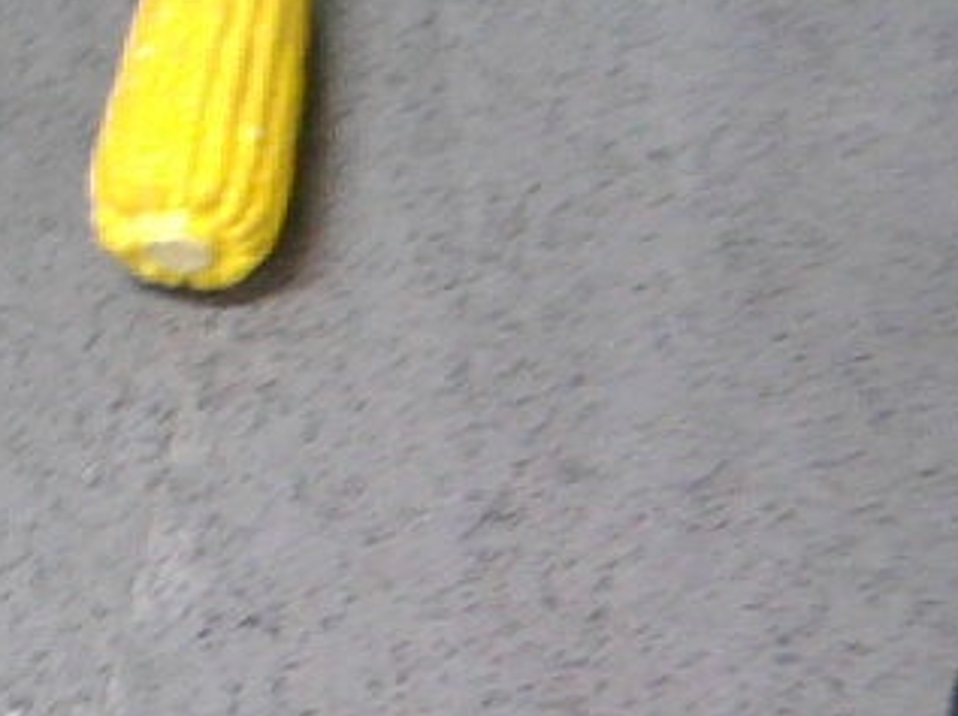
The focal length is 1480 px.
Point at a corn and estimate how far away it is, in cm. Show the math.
Location: (203, 110)
Edge pixels: (126, 50), (302, 75)
Apparent span = sqrt((302 - 126)^2 + (75 - 50)^2) = 178 px
Real span ≈ 4.8 cm
Distance from the camera = focal length * real span / apparent span = 1480 * 4.8 / 178 = 39.9 cm
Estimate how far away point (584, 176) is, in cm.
42.7
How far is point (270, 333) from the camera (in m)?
0.40
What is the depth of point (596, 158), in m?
0.43
